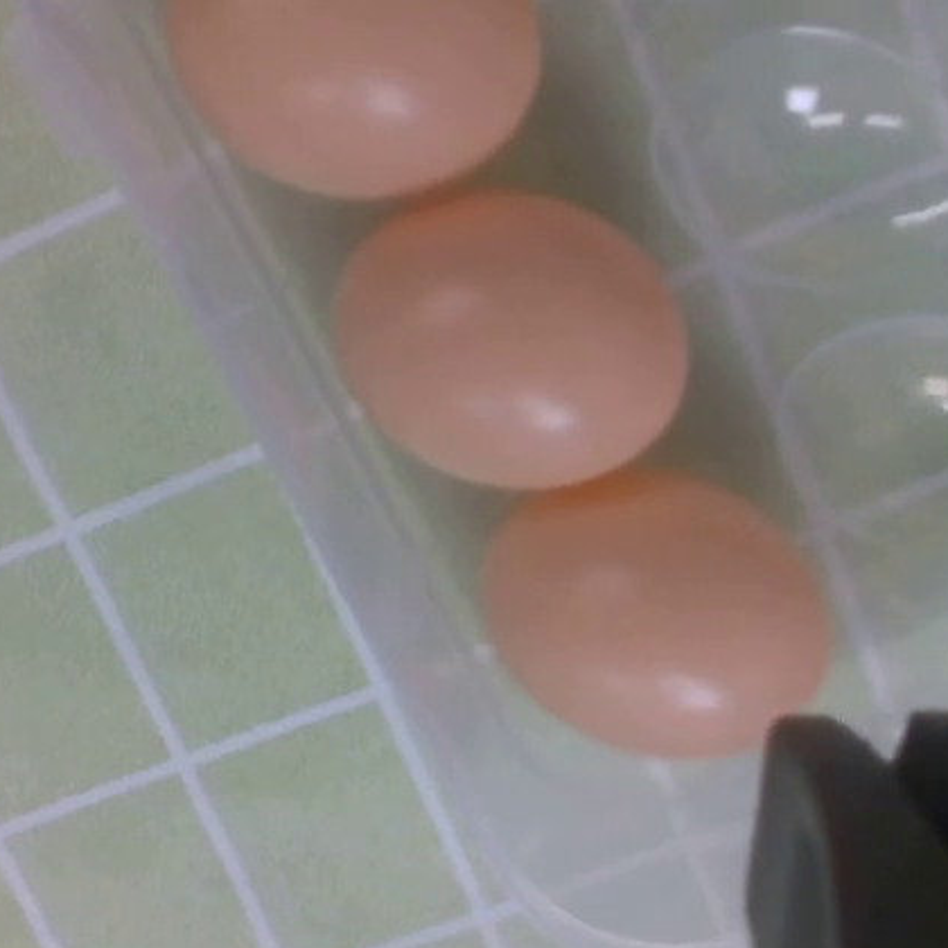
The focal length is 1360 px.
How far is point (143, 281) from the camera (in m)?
0.234
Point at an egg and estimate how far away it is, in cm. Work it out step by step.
Position in the image: (513, 337)
Edge pixels: (337, 340), (687, 340)
Apparent size = 687 − 337 = 350 px
Real size ≈ 5.1 cm
Depth = focal length × real size / apparent size = 1360 × 5.1 / 350 = 19.8 cm
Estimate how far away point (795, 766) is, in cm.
11.0
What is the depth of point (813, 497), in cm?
23.1
